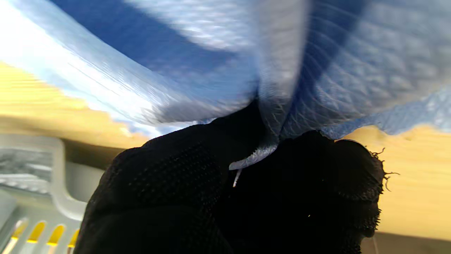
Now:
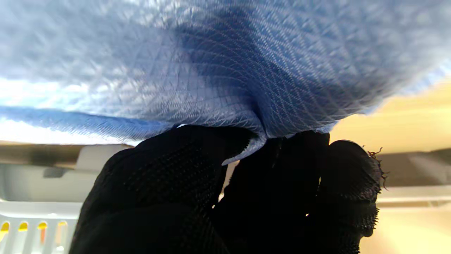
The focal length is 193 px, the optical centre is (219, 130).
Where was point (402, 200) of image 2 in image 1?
out of view
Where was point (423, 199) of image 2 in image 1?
out of view
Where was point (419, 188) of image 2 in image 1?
out of view
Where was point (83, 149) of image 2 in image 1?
hidden
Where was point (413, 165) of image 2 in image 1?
out of view
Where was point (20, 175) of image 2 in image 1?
[89, 177]
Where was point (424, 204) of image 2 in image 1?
out of view
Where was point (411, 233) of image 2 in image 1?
out of view
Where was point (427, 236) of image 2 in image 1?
out of view
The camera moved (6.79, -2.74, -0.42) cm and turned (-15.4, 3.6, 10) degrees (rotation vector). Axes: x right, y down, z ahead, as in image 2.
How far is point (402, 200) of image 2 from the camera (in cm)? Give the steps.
Same point in image 1: out of view, so can't triangulate
Depth by eye ≈ 47.8 cm
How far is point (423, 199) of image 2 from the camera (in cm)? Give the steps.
Same point in image 1: out of view, so can't triangulate
Depth by eye ≈ 47.1 cm
